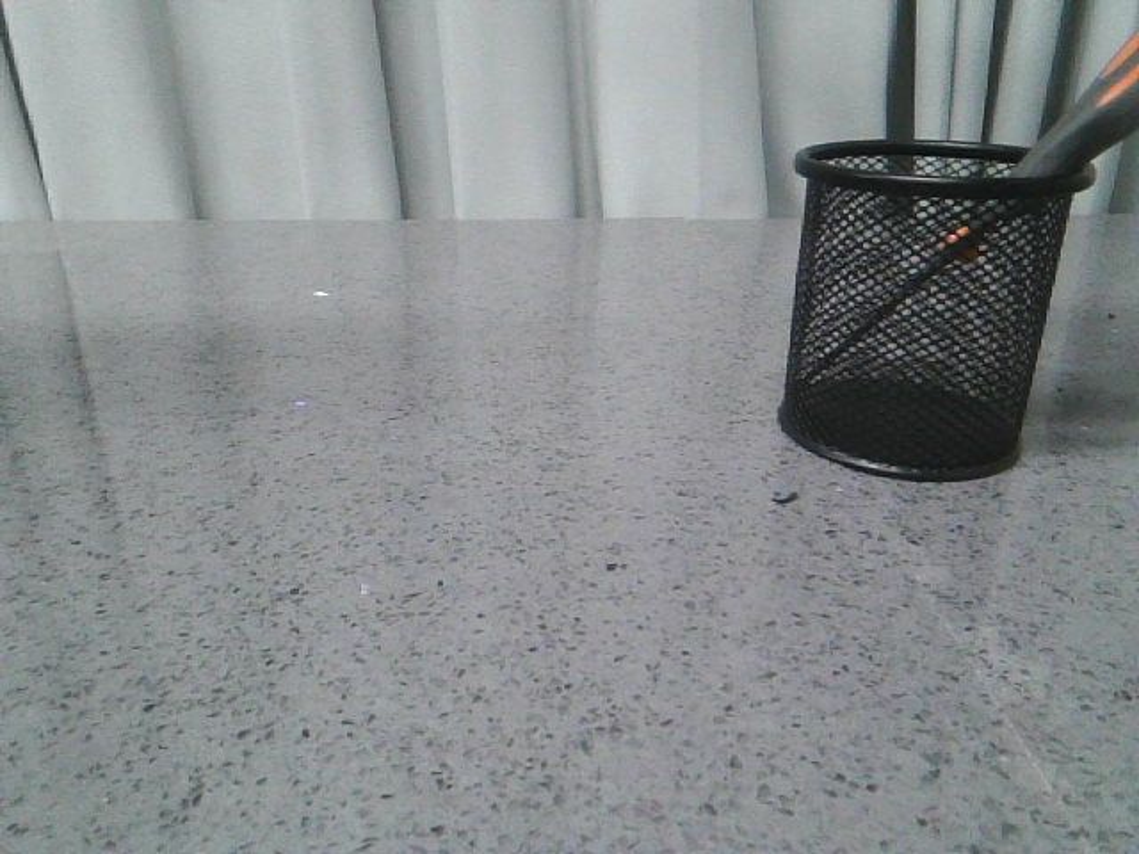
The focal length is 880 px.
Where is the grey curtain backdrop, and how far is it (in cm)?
(111, 109), 63.7 cm
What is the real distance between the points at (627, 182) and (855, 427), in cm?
42.4
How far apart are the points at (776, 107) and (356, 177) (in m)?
0.33
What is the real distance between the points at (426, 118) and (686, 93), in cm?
20.4
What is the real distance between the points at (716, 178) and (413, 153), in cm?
24.2
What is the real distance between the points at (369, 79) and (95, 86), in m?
0.20
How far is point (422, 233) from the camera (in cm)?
72.1
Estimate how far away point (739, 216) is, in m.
0.67
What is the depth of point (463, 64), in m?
0.63
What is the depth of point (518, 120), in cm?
64.5
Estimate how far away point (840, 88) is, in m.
0.67
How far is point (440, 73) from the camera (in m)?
0.65
